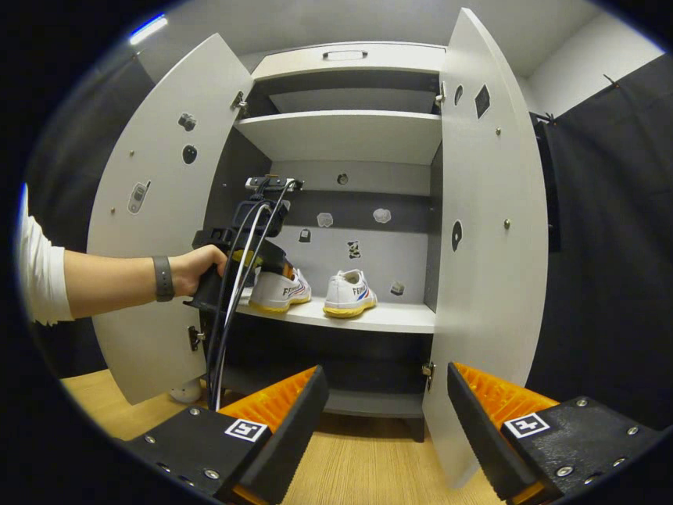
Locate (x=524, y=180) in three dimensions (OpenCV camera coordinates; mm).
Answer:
(127, -58, 130)

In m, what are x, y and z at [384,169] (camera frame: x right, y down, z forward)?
(0.130, -0.268, 0.661)

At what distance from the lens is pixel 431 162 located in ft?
1.984

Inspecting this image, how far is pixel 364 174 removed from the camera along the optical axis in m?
0.672

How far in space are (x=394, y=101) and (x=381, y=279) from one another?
1.822 feet

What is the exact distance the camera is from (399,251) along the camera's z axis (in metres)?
0.643

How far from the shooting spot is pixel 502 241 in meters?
0.164

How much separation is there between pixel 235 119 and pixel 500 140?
0.559m

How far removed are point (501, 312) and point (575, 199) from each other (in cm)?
91.8

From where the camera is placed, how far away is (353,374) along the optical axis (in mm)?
536

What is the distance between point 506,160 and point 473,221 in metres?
0.095

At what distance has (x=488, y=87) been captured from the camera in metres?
0.164

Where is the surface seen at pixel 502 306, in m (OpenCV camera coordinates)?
(0.124, 0.048, 0.155)

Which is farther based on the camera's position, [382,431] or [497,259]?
[382,431]

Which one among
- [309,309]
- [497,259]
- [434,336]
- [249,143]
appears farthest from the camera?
[249,143]

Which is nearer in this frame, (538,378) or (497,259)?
(497,259)

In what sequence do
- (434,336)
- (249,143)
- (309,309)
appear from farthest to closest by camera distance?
(249,143) > (309,309) > (434,336)

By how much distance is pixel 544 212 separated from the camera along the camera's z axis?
0.118 metres

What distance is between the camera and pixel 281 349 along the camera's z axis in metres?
0.672

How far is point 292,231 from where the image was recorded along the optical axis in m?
0.708

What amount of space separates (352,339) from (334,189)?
47.5 cm

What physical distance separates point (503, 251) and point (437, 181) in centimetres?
40.9
